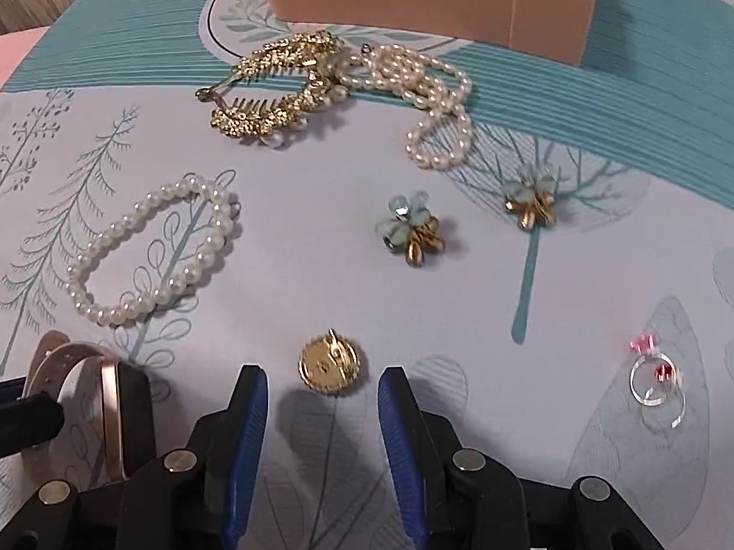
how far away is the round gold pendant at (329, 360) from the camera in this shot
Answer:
That's 5 in.
